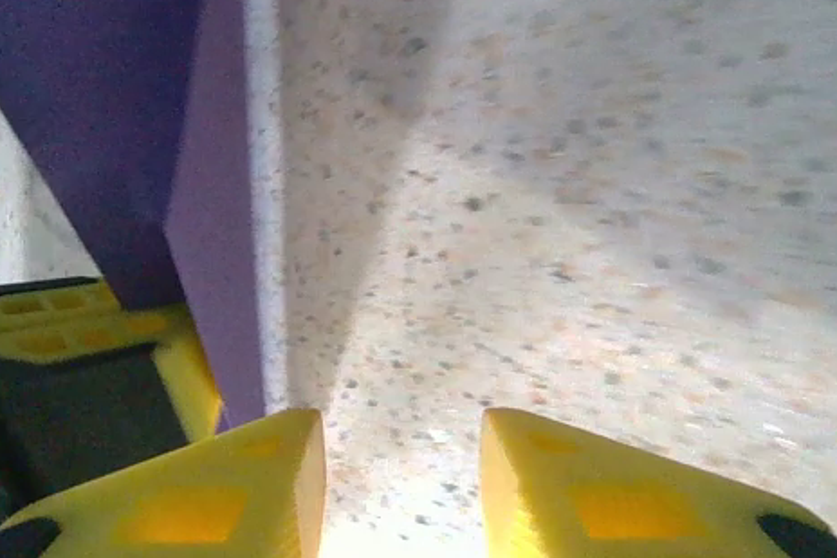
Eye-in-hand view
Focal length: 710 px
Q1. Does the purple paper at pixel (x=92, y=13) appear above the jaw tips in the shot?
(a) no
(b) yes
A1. (b)

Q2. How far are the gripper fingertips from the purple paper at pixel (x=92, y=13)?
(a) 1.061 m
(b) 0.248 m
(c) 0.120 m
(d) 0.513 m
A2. (c)

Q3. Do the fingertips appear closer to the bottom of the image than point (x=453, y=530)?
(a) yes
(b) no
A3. (b)

